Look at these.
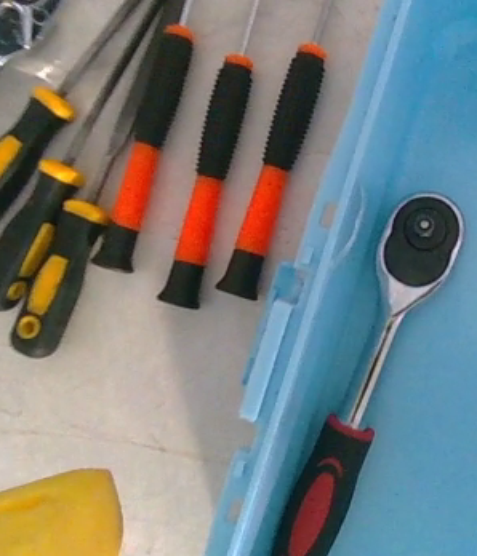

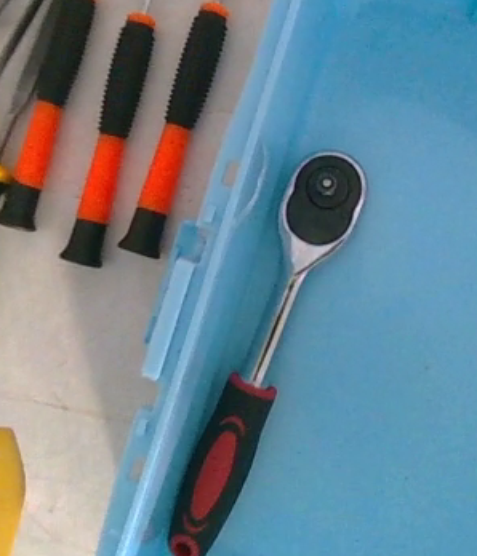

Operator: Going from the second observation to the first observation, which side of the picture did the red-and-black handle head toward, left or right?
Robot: Right.
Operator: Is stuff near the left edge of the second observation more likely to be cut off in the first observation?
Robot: No.
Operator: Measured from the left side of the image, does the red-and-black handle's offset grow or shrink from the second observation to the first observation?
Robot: Grow.
